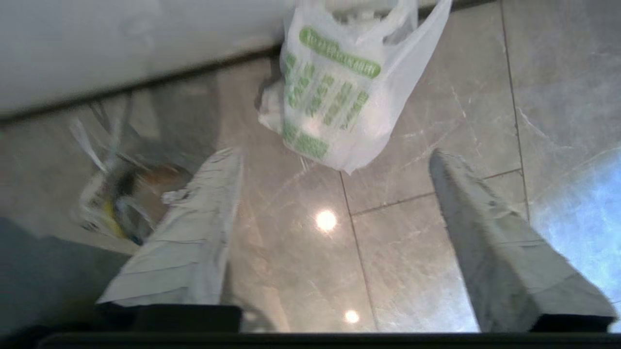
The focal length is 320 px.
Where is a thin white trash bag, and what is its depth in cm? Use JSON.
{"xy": [352, 63], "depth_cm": 46.0}
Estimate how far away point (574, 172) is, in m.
0.743
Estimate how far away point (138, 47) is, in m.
0.402
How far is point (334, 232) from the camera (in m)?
0.708
